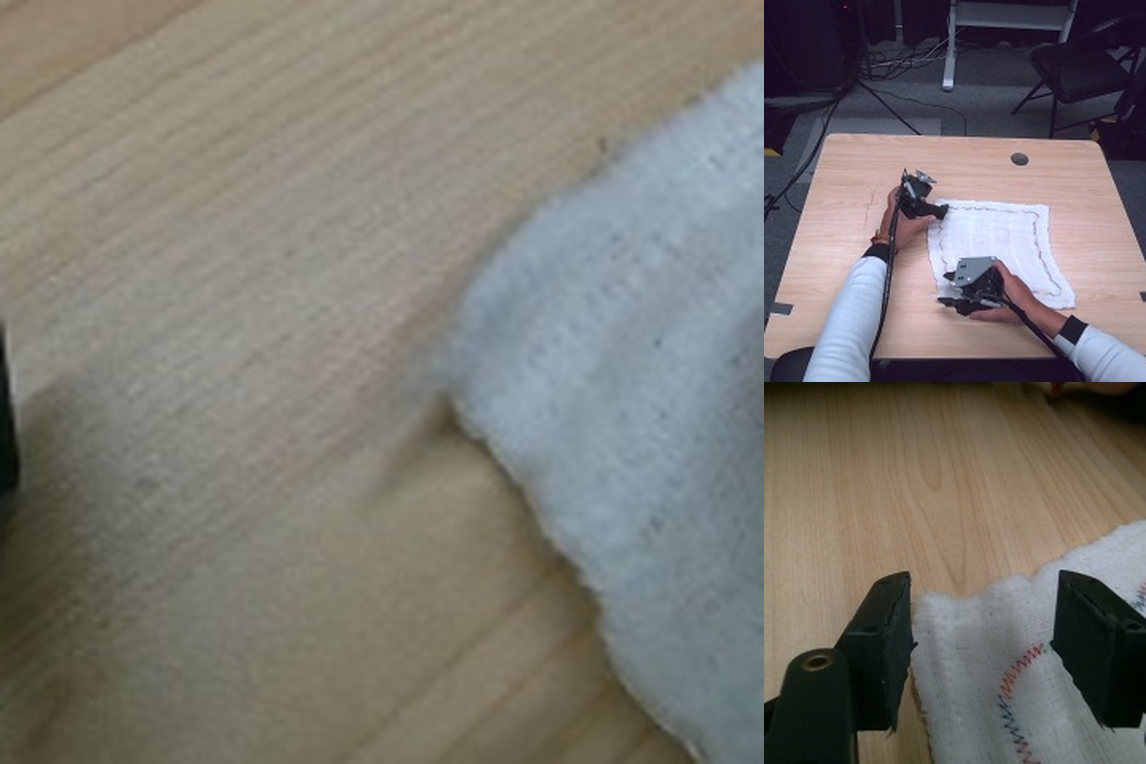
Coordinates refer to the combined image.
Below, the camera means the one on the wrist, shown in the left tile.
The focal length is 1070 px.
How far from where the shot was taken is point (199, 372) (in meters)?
0.105

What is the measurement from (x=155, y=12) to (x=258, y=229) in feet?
0.105

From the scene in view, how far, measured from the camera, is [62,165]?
114 millimetres

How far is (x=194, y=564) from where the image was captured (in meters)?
0.098

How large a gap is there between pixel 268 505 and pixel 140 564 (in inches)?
0.50

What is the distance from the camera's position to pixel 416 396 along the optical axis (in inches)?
4.15

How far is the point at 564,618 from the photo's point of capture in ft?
0.320

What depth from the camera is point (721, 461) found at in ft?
0.342

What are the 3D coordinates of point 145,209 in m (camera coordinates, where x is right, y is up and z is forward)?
(-0.025, 0.018, 0.112)

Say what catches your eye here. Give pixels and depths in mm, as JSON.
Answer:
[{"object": "cloth", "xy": [678, 466], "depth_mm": 104}]

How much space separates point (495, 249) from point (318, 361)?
0.023 m

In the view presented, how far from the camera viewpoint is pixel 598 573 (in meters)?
0.099

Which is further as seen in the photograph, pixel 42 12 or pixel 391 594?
pixel 42 12

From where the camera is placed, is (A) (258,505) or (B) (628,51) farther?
(B) (628,51)

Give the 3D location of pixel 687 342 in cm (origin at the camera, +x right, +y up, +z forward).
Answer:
(3.1, 0.4, 10.9)

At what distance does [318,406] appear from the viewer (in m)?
0.104

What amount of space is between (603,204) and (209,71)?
0.152ft
